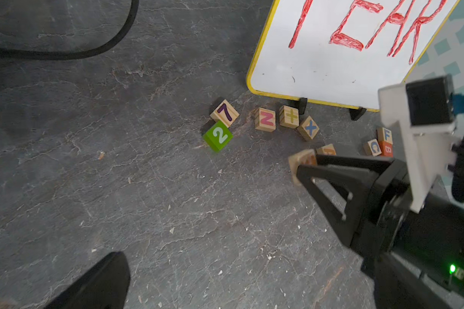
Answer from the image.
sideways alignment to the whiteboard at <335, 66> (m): 0.143 to the right
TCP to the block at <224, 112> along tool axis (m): 0.266
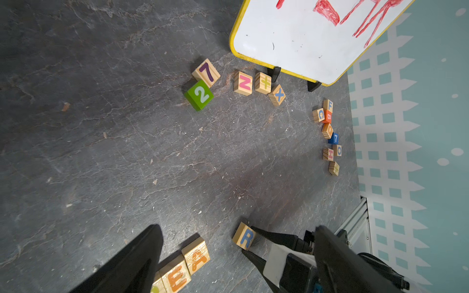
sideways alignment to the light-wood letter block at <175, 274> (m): 0.076 to the left
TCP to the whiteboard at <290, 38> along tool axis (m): 0.254
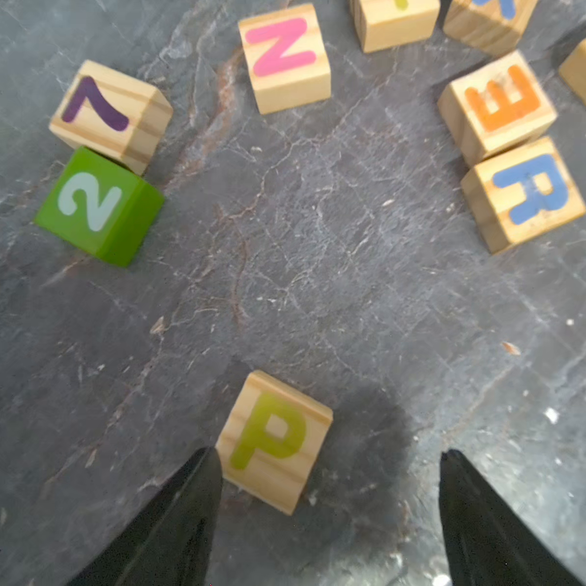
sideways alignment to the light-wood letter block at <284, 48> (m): 0.016 to the left
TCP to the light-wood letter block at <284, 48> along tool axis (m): 0.085
